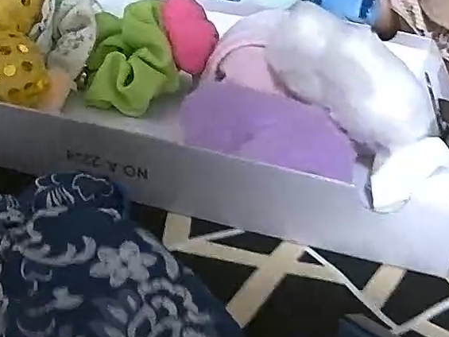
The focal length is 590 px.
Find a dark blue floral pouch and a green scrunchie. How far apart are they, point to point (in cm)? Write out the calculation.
Dark blue floral pouch: at (78, 306), depth: about 15.7 cm
Green scrunchie: at (130, 66), depth: about 31.2 cm
Offset across the image: about 9.3 cm
Depth offset = 31.2 - 15.7 = 15.5 cm
Straight-line distance = sqrt(offset across the image^2 + depth offset^2) = sqrt(9.3^2 + 15.5^2) = 18.1 cm
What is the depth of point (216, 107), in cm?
26.1
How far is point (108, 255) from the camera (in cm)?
16.6
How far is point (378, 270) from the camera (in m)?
0.222
